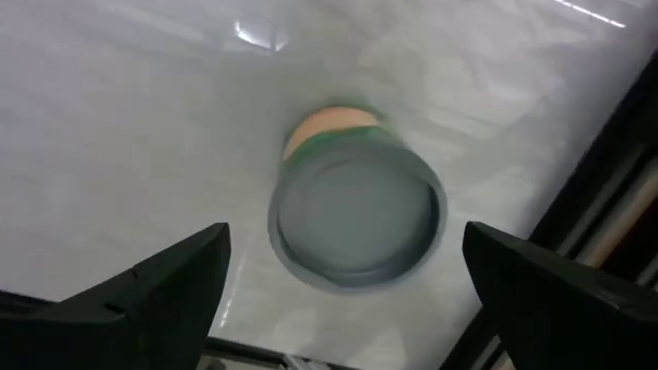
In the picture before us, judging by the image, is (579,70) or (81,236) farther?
(81,236)

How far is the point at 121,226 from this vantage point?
0.212 meters

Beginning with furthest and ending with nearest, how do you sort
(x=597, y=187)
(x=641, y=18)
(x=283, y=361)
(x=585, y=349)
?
(x=283, y=361) > (x=597, y=187) > (x=641, y=18) > (x=585, y=349)

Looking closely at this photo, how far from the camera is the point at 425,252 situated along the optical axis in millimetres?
137

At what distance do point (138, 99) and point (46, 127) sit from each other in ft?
0.181

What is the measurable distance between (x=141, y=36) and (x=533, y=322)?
7.31 inches

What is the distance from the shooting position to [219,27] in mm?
161

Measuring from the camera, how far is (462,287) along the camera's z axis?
0.229 m

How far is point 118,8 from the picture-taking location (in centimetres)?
15.7

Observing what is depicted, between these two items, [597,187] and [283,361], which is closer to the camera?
[597,187]

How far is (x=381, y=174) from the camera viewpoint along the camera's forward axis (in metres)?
0.132

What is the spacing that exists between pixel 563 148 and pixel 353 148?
0.418 feet

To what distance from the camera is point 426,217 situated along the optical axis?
0.453 ft

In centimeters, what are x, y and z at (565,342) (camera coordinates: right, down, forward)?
(4.7, 3.1, 7.0)

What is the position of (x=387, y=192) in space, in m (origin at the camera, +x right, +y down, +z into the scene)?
(0.022, 0.003, 0.135)

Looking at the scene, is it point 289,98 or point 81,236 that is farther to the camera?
point 81,236

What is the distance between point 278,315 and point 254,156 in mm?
118

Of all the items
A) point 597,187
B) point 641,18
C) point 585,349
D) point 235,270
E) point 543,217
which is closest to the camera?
point 585,349

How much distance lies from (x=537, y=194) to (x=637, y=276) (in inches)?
2.98

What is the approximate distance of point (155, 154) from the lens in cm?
19.0

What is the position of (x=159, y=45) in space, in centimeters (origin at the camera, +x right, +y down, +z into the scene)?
(-7.9, -6.5, 16.5)

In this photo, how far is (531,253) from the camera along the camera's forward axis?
8.4 centimetres

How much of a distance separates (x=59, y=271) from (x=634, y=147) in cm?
33.7
